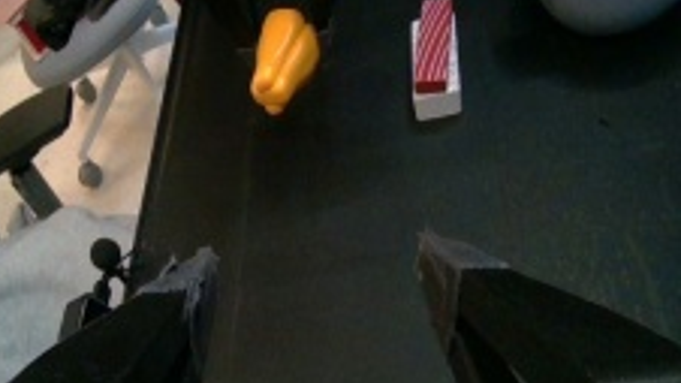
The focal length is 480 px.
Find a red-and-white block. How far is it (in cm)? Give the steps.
Location: (432, 37)
Edges: (415, 58), (457, 56)
Span in the image = √((457 - 415)² + (58 - 56)²) = 42 px
Actual span ≈ 3.2 cm
Distance = focal length · actual span / span in the image = 480 · 3.2 / 42 = 36.6 cm
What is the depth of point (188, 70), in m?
0.513
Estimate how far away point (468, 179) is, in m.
0.339
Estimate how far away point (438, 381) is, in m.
0.286
